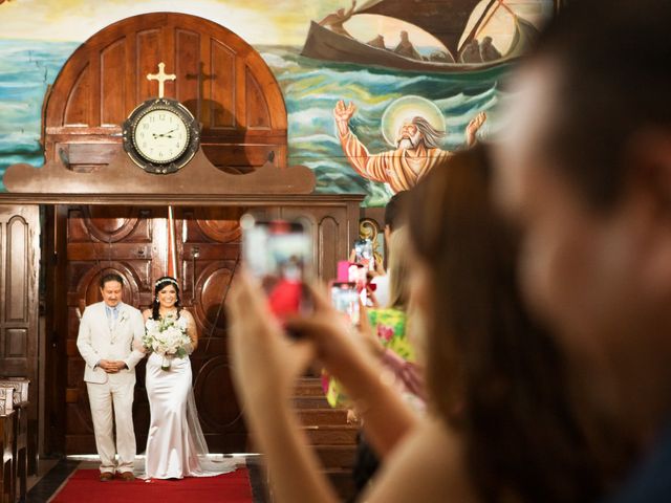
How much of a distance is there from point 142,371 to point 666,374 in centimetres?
1212

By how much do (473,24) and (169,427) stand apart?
245 inches

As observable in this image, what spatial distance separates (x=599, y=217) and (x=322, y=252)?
11025 mm

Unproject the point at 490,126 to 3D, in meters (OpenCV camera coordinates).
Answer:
(1.91, -1.55, 12.92)

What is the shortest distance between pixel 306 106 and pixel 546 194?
12.2 meters

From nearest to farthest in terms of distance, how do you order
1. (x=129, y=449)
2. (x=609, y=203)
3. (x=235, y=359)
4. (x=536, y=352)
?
1. (x=609, y=203)
2. (x=536, y=352)
3. (x=235, y=359)
4. (x=129, y=449)

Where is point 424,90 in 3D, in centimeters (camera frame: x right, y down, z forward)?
(110, -200, 1296)

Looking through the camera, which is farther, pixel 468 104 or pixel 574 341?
pixel 468 104

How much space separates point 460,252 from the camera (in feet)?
3.81

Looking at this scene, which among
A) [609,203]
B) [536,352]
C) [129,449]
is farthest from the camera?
[129,449]

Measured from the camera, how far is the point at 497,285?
3.62 feet

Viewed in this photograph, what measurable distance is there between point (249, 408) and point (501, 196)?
0.60 metres

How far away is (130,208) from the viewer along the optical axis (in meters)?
12.5

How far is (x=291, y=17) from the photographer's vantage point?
12.8 m

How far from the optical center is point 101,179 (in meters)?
11.5

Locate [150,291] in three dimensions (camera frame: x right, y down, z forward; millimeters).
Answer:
(-2233, 487, 12602)

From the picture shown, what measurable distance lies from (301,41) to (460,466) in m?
12.0

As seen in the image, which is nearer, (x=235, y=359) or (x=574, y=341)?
(x=574, y=341)

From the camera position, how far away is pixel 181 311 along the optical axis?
11.3m

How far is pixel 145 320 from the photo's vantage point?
11336 mm

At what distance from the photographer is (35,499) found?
983cm

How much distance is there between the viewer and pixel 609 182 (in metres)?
0.62
